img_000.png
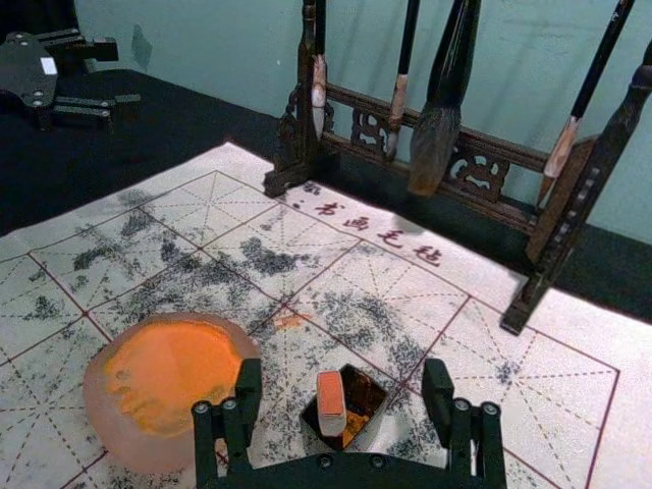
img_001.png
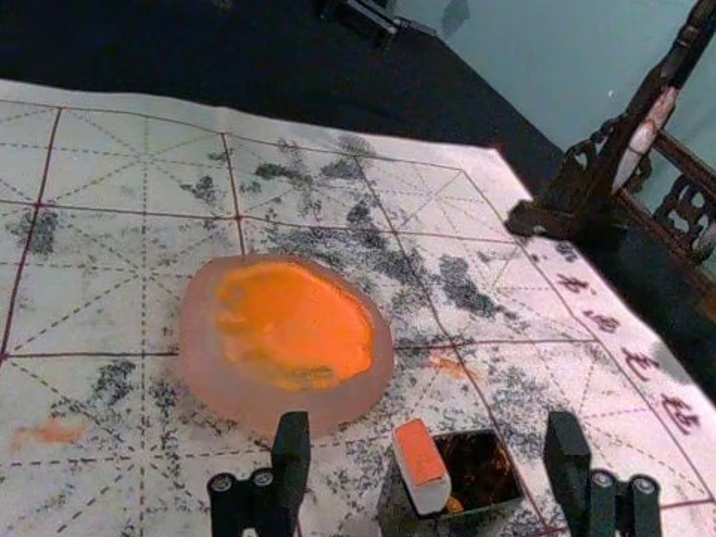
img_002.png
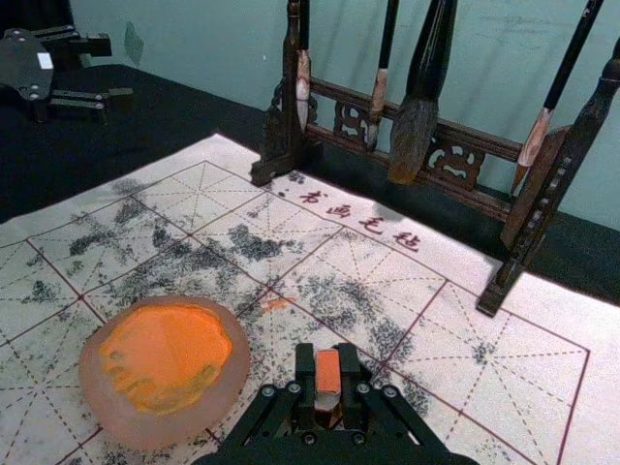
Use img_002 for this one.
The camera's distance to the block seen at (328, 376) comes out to 15.1 centimeters.
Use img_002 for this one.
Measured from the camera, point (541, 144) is 24.1 centimeters away.
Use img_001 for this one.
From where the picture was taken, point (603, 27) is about 55.4 centimeters away.
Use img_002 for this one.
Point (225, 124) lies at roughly 52.9 centimeters from the camera.
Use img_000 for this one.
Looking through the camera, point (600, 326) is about 28.2 centimeters away.
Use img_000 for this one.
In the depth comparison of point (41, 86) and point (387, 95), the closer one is point (41, 86).
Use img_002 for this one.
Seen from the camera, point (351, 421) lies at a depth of 14.3 centimeters.
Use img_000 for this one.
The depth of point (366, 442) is 19.7 centimeters.
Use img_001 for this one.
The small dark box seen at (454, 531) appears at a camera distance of 18.7 centimeters.
